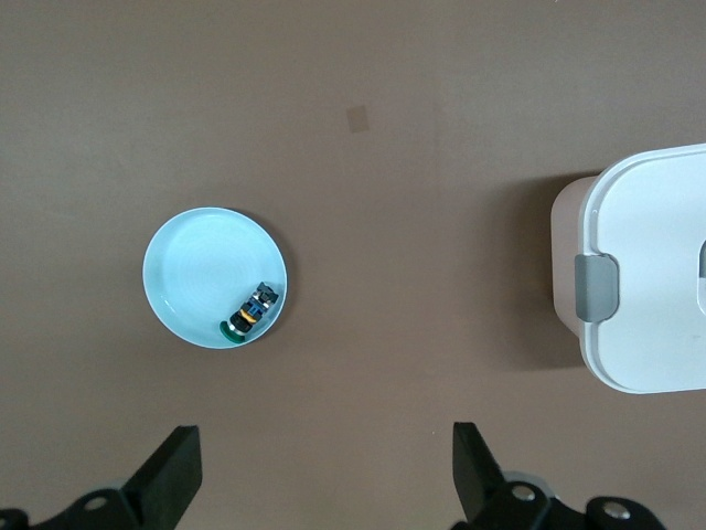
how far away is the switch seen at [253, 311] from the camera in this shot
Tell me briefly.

That's 53.3 cm.

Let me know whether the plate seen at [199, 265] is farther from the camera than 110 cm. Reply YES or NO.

NO

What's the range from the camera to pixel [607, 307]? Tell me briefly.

Close to 40.1 cm.

